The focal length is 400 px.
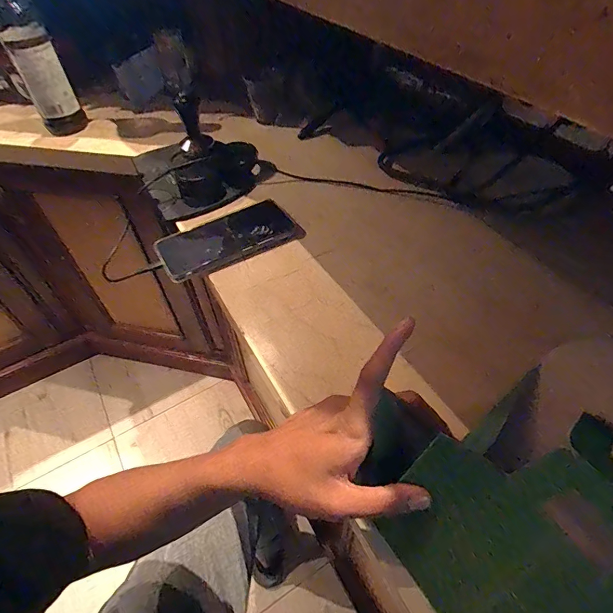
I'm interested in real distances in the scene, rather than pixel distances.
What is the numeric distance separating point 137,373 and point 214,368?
256 mm

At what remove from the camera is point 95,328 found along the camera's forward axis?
50.18 inches

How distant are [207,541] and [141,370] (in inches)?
37.01

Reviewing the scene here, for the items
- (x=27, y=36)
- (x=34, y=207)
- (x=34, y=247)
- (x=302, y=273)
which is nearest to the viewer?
(x=302, y=273)

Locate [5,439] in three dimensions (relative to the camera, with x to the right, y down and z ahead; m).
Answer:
(-0.918, 0.405, 1.223)

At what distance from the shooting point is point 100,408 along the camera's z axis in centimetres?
125.8

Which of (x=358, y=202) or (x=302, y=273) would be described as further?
(x=358, y=202)

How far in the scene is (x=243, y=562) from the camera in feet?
1.78

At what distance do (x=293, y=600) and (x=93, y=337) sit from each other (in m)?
0.95

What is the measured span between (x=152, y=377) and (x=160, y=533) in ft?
3.50

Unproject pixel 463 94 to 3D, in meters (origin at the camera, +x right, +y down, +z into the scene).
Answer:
(0.263, -0.355, 0.673)

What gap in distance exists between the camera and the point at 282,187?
595 millimetres

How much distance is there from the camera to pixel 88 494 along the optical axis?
385 mm

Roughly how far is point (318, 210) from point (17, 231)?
862 millimetres

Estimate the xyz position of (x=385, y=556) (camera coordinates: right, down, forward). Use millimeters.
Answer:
(182, 578, 926)

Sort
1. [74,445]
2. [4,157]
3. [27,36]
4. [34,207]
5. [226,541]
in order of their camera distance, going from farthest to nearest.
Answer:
[74,445] > [34,207] > [4,157] > [27,36] > [226,541]

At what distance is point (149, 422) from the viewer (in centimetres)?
122.8

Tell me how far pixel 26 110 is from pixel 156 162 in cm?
38.6

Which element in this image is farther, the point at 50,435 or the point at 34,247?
the point at 50,435

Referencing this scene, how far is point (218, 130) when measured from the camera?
0.75 m

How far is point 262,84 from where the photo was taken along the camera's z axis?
69.3cm

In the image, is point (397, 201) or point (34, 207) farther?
point (34, 207)

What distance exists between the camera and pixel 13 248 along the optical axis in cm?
104.1
